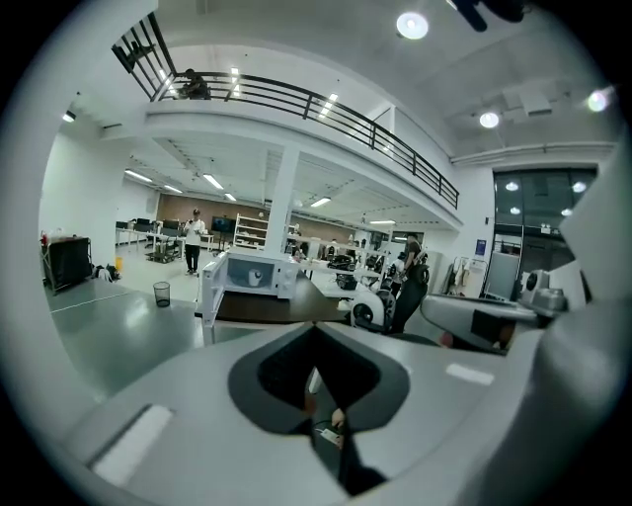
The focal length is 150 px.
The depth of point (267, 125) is 156.5 centimeters.
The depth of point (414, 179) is 236.6 centimeters.
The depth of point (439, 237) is 414.7 centimeters.
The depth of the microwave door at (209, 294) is 46.7 centimeters.
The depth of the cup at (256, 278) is 87.0 centimeters.
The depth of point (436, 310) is 10.2 centimeters.
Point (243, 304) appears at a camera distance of 71.6 centimeters.
